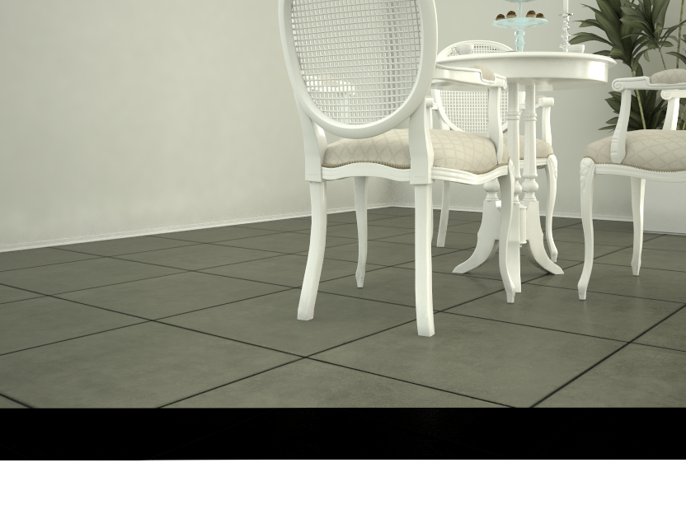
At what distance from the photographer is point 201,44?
4414mm

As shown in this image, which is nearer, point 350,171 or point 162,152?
point 350,171

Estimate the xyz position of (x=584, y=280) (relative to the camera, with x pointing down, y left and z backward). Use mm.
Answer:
(79, -805, -2419)

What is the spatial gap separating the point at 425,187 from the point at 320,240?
1.25ft

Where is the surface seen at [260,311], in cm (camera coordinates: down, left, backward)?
(17, 25, -231)

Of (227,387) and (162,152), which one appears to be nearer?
(227,387)

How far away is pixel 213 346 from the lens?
6.35 feet

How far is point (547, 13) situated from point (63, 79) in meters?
3.28

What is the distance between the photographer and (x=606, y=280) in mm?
2777

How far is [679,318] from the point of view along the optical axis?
85.7 inches

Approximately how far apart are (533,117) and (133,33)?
2.43 metres

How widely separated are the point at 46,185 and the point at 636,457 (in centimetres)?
320

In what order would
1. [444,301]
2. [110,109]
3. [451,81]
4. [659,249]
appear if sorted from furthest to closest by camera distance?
[110,109] > [659,249] > [444,301] > [451,81]

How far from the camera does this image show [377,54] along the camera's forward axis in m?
5.77

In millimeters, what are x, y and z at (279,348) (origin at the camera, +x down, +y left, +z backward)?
(232, 162, -1904)

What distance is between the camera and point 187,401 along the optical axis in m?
1.53

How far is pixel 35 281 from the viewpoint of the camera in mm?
2852

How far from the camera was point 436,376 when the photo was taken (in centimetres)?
167

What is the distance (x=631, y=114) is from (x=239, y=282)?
275 centimetres

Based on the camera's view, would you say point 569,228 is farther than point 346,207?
No

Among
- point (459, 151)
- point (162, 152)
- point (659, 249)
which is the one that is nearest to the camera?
point (459, 151)

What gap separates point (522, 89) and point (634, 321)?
1151 mm

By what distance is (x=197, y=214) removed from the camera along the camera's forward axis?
454 cm
